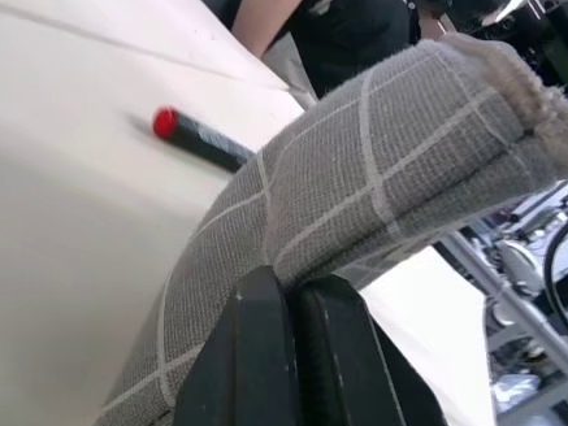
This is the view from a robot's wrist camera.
The depth of pixel <120, 117> is 30.0 cm.
The camera's distance to pixel <380, 129> comes out to 9.3 cm.
Of pixel <337, 312> and pixel <463, 52>, the more distant from the viewpoint is pixel <463, 52>.
For pixel <267, 195> versus pixel <550, 139>, closer to the camera is pixel <550, 139>.
